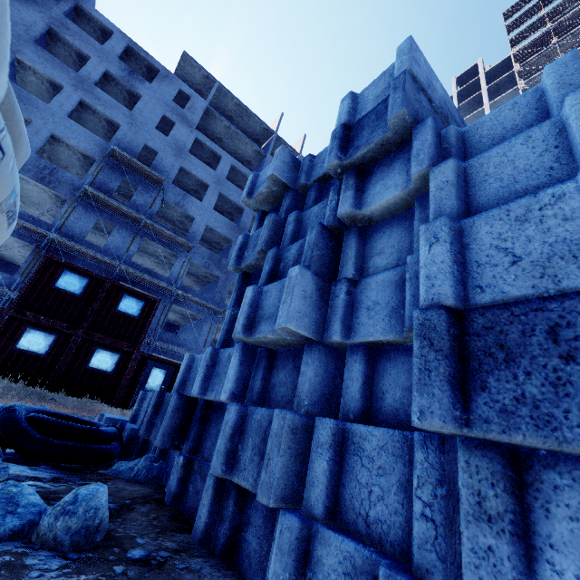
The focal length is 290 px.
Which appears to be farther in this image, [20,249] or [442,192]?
[20,249]

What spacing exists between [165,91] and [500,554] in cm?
3427

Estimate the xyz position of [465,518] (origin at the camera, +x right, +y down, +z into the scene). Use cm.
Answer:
(47, 61, 77)

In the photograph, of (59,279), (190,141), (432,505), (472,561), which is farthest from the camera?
(190,141)

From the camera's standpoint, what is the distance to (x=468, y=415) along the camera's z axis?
2.67ft

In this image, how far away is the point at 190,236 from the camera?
25.1m

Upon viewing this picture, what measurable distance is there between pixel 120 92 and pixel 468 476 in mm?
34620

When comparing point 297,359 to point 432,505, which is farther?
point 297,359

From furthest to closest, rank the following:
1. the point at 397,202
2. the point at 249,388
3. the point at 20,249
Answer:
the point at 20,249, the point at 249,388, the point at 397,202

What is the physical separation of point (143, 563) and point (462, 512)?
53.3 inches

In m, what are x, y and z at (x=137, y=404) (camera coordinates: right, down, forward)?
(-1.87, 1.40, 3.55)

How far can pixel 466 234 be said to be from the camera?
107cm

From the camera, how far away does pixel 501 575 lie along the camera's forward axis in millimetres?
678

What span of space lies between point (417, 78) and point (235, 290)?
1.99 m

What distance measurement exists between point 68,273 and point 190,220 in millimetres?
15773

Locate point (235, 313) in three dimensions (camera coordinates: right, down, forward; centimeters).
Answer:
(-47, 20, 249)

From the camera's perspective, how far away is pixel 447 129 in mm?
1541

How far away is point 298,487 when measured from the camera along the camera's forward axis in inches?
51.2

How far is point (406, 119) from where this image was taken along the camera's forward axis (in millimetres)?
1556

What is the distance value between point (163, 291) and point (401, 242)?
76.3 feet

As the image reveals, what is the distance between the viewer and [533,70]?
37219mm

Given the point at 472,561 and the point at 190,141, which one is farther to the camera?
the point at 190,141

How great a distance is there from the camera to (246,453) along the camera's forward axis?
1.54 metres
